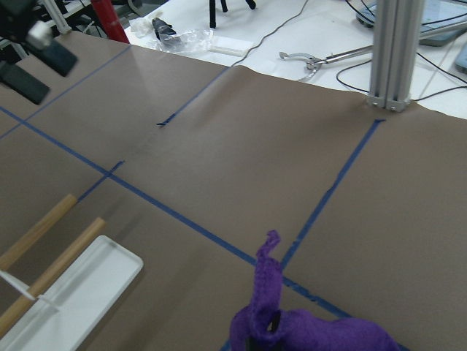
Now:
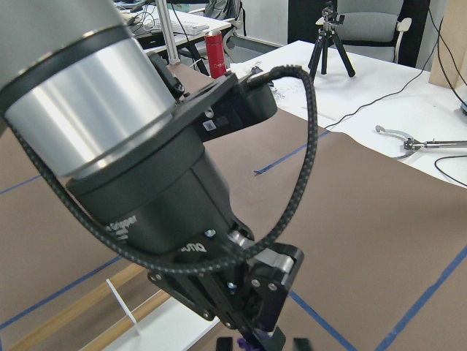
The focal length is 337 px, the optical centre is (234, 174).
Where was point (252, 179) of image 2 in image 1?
[156, 132]
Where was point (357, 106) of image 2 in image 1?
[261, 37]
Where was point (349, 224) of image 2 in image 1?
[252, 153]
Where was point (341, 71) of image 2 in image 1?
[243, 5]
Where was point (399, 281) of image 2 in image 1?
[300, 193]
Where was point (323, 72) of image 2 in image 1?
[225, 10]
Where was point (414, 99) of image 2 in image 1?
[314, 18]
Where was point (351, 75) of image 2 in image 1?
[252, 7]
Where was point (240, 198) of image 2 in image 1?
[146, 154]
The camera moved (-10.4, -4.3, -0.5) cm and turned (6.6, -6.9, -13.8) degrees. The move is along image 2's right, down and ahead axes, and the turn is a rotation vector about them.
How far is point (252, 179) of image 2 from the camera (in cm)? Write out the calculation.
In image 1: (156, 132)
Lens distortion: small
With the camera's turn undone = (156, 132) rotated by (-6.6, 6.9, 13.8) degrees = (205, 159)
Shift in x = 205 - 252 = -47 px
Pixels from centre = 205 - 234 = -29 px
Depth = (focal length · move right - pixels from centre · move ahead) / shift = (337 · (-10.4) - (-29) · (-0.5)) / (-47) = (-3504.8 - 14.5) / (-47) = -3519.3 / (-47) = 74.9 cm
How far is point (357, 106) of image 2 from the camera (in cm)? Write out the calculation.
In image 1: (261, 37)
Lens distortion: small
With the camera's turn undone = (261, 37) rotated by (-6.6, 6.9, 13.8) degrees = (327, 92)
Shift in x = 327 - 357 = -30 px
Pixels from centre = 327 - 234 = 93 px
Depth = (focal length · move right - pixels from centre · move ahead) / shift = (337 · (-10.4) - 93 · (-0.5)) / (-30) = (-3504.8 - (-46.5)) / (-30) = -3458.3 / (-30) = 115.3 cm
